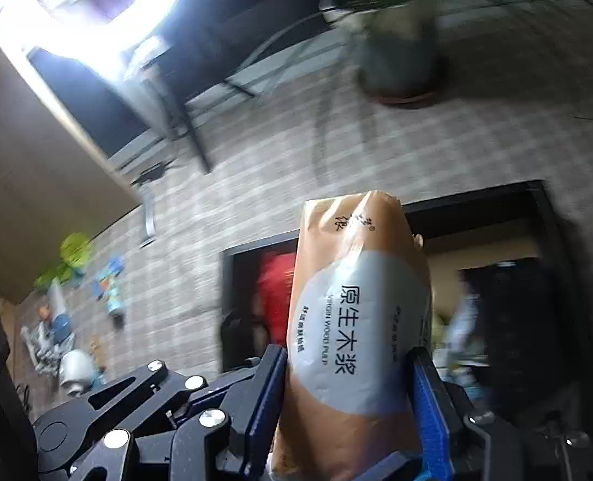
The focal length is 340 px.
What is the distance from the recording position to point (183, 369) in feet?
1.183

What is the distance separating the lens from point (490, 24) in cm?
40.1

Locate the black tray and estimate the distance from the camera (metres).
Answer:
[546,215], 0.241 metres

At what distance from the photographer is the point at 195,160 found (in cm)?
50.1

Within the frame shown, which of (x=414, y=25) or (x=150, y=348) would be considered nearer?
(x=414, y=25)

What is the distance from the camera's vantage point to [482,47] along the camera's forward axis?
1.262 feet

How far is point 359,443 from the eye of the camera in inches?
3.48

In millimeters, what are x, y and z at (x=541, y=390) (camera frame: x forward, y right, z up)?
(176, 174, -107)

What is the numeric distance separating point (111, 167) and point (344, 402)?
55.5cm

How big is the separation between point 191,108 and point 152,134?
10.0cm

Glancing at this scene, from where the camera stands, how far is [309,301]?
0.350 ft

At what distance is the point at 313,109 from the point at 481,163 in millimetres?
240

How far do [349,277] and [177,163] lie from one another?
0.488 metres

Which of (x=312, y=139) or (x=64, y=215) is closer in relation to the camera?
(x=312, y=139)

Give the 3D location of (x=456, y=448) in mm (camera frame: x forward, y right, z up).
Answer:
(59, 35, -47)

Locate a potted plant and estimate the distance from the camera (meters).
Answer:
[399, 40], 0.330 meters

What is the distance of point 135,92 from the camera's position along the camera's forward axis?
19.57 inches

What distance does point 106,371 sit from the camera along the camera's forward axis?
41.4 cm

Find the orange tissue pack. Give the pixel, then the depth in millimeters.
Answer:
(358,335), 97 millimeters

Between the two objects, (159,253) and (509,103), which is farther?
(159,253)
